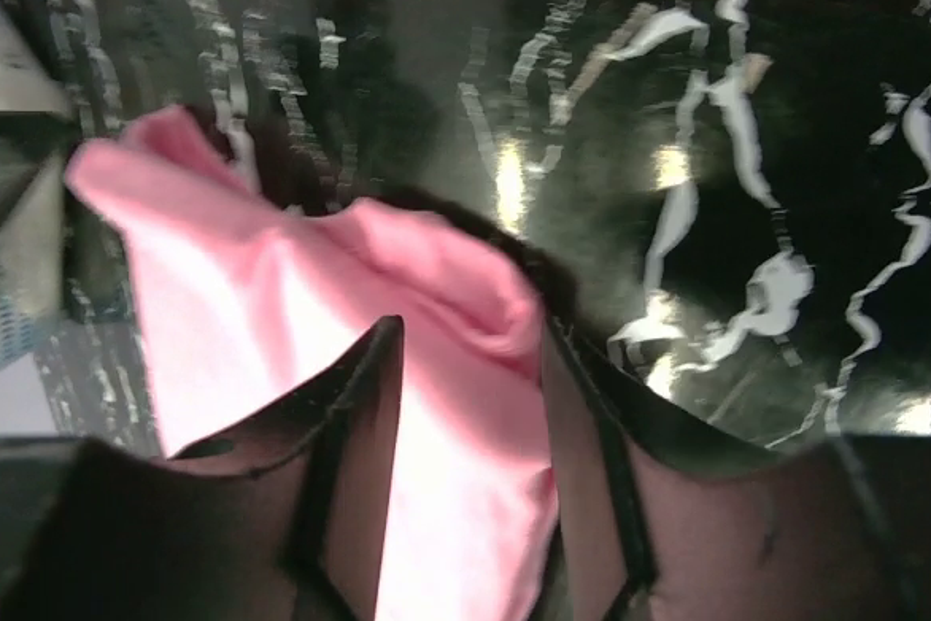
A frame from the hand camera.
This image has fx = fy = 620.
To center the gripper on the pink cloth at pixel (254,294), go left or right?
left
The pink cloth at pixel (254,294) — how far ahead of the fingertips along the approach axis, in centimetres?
4.4 centimetres
